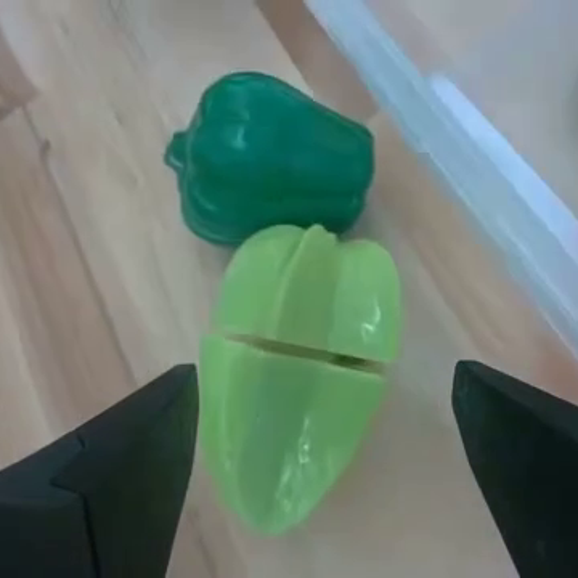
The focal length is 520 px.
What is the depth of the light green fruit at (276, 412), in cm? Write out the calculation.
Physical size ≈ 6.9 cm
Opposite edges: (242, 515), (336, 239)
Size in the image = √((336 - 242)² + (515 - 239)²) = 292 px
Depth = focal length × physical size / size in the image = 520 × 6.9 / 292 = 12.3 cm
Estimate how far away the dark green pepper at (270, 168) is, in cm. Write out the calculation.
Physical size ≈ 4.0 cm
Opposite edges: (260, 73), (277, 223)
Size in the image = √((277 - 260)² + (223 - 73)²) = 151 px
Depth = focal length × physical size / size in the image = 520 × 4.0 / 151 = 13.8 cm
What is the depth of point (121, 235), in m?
0.18
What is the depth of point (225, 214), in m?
0.13
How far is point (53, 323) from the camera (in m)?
0.18
